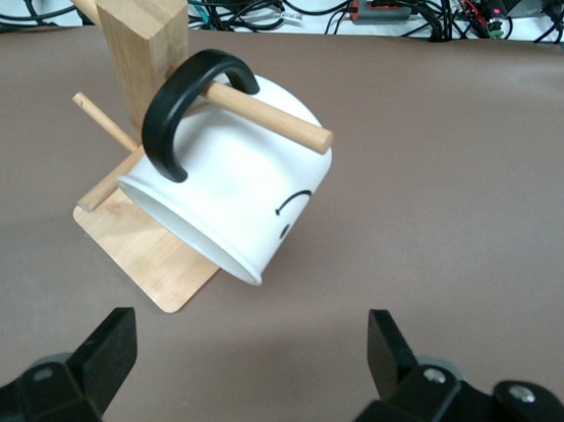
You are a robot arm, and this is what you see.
1. If a finger tracing straight across the picture must touch the cup located at [232, 188] before the upright post located at [142, 36], does it start from the right or left?
Right
2. A cursor meant for the cup located at [232, 188] was placed on the upright post located at [142, 36] by mistake. Which direction, as seen in this photo, corrects it: right or left?
Right
3. If you swept your eyes up from the bottom edge of the picture, which of the upright post located at [142, 36] or the cup located at [232, 188] would you come to first?
The cup
4. If the items were listed from top to bottom as they appear in the image, would the upright post located at [142, 36] come after the cup located at [232, 188]?
No
